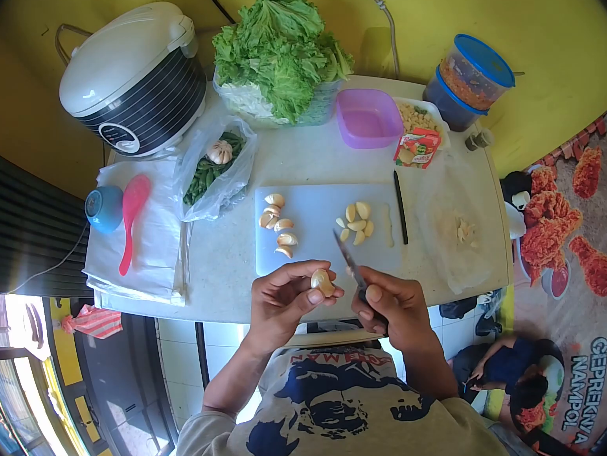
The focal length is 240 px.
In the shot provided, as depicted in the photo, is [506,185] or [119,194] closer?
[119,194]

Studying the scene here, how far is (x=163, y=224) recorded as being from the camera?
1.250ft

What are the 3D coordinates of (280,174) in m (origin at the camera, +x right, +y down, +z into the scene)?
(-0.039, -0.092, 0.413)

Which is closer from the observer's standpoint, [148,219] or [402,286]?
[402,286]

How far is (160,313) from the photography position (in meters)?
0.359

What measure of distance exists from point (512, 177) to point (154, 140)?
1.645 meters

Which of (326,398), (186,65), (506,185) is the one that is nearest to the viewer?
(326,398)

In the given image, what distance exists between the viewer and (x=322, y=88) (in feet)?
1.062

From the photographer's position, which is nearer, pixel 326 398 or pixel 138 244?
pixel 326 398

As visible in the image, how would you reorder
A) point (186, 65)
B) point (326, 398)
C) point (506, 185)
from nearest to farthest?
point (326, 398) → point (186, 65) → point (506, 185)

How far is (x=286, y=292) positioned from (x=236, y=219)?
6.77 inches

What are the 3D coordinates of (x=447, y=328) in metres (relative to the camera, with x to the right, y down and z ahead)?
(0.930, 0.657, 1.266)

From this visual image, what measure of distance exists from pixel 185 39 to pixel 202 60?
119 mm

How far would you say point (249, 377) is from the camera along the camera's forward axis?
0.289 m

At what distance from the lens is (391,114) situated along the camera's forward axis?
0.407m

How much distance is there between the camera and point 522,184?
0.945m

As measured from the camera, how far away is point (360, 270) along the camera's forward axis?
0.228 meters

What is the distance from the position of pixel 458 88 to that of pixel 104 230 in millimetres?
775

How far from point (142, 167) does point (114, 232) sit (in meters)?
0.143

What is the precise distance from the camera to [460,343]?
3.778 ft

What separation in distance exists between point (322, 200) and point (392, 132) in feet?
0.650

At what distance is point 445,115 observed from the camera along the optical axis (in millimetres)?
437

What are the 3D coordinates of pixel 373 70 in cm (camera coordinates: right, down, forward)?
(18.5, -40.7, 51.1)
